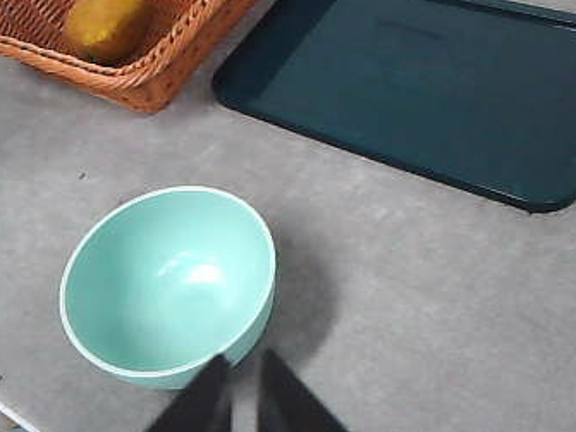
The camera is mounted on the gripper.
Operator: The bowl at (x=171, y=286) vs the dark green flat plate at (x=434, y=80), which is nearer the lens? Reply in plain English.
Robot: The closer one is the bowl.
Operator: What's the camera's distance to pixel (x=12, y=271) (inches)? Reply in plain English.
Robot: Looks like 19.8 inches.
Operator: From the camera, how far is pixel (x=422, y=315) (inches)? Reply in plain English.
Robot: Maybe 17.1 inches.
